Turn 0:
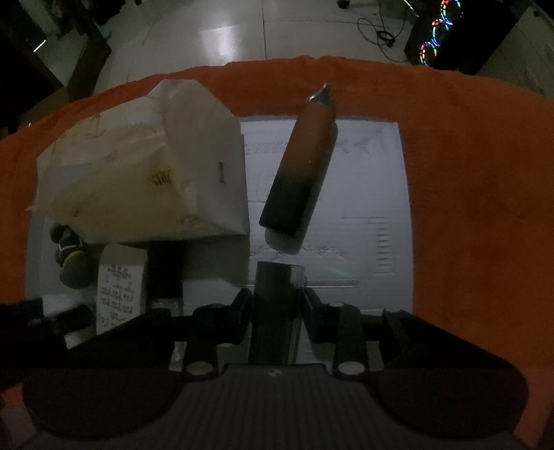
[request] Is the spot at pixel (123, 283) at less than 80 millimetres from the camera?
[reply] nope
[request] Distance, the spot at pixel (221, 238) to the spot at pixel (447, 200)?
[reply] 191 millimetres
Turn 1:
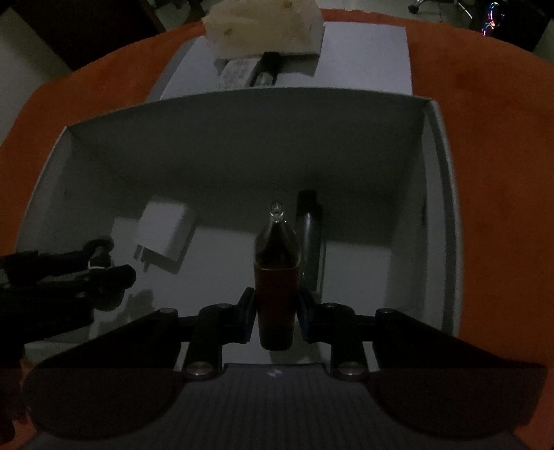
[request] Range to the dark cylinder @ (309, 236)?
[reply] 208 millimetres
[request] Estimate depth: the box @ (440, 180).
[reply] 108 millimetres
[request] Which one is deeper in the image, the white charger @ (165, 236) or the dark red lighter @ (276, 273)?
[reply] the white charger
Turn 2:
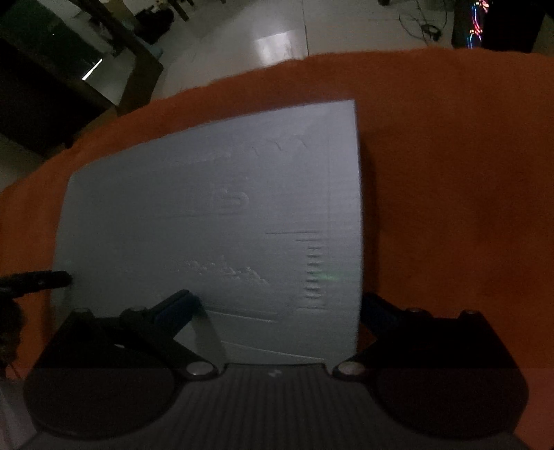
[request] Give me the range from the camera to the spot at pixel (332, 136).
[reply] 126 millimetres
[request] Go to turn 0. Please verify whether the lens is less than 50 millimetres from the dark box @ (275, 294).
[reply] nope
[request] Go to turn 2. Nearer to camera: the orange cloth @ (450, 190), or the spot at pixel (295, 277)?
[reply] the spot at pixel (295, 277)
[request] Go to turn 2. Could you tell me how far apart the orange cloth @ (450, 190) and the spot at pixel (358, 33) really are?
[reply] 1114 millimetres
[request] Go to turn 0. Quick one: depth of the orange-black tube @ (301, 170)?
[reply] 152 millimetres
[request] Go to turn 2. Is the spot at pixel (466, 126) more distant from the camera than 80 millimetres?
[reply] yep
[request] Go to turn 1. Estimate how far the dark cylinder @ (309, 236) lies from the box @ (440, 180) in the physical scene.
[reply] 118 millimetres
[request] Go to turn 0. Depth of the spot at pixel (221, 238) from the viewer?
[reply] 174 millimetres
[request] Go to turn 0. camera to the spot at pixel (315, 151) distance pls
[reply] 154 millimetres
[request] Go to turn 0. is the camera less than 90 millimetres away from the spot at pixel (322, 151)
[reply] nope
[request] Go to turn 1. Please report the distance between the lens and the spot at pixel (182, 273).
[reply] 254 millimetres
